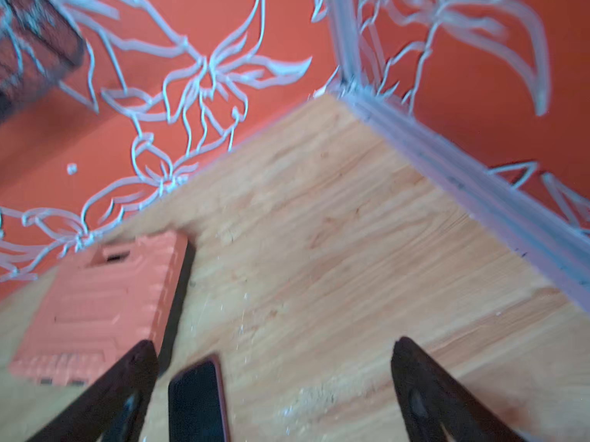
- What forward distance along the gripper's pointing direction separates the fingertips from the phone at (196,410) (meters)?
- Still 0.106 m.
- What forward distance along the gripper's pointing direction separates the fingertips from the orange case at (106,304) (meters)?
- Still 0.209 m.
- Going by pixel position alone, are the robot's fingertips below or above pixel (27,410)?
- The robot's fingertips appear above pixel (27,410) in the 2D image.
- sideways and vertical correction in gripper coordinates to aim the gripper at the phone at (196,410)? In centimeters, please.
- Move the gripper 9.3 cm left and 24.6 cm down.
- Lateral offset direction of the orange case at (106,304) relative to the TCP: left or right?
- Left.
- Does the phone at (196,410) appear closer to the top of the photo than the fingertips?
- No.
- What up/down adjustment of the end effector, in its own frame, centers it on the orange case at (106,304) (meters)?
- You'd move 0.198 m down.
